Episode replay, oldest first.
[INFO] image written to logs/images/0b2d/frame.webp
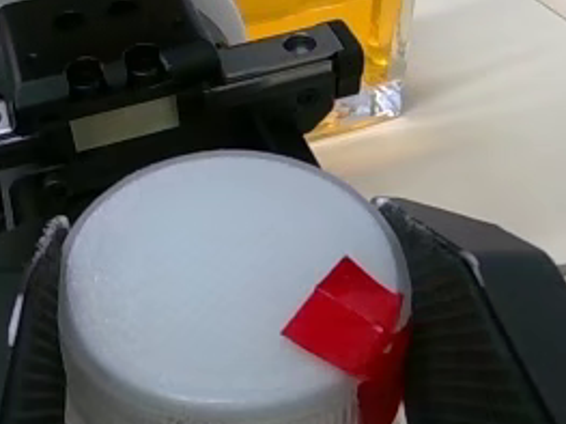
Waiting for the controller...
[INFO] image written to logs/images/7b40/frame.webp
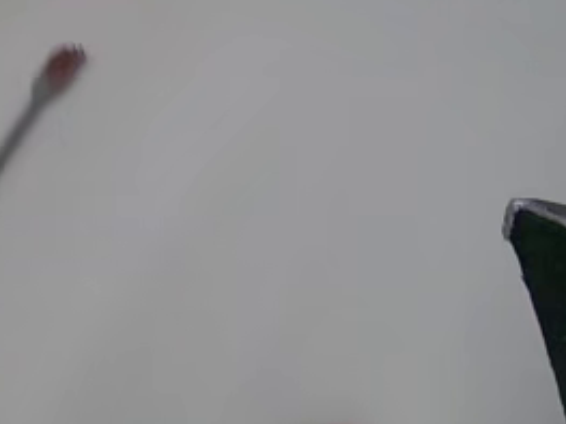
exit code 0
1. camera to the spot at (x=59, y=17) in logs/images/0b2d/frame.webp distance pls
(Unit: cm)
about 14 centimeters
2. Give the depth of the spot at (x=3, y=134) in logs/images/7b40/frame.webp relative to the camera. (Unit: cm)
about 29 centimeters
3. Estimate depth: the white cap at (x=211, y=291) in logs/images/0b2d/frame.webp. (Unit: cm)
about 9 centimeters
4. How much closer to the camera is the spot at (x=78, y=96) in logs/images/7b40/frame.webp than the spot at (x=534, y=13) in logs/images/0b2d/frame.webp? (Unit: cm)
19 centimeters
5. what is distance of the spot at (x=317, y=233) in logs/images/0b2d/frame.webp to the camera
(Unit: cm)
about 9 centimeters
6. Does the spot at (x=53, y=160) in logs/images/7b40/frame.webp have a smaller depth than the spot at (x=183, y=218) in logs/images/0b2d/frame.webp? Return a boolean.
false
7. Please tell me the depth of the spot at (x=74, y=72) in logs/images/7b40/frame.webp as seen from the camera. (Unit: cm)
about 31 centimeters
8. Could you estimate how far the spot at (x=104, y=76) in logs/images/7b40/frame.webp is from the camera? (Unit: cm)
about 31 centimeters
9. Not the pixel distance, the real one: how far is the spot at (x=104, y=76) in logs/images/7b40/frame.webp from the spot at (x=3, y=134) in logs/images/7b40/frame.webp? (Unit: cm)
about 5 centimeters
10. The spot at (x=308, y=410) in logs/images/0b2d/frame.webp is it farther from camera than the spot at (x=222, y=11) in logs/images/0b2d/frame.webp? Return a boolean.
false
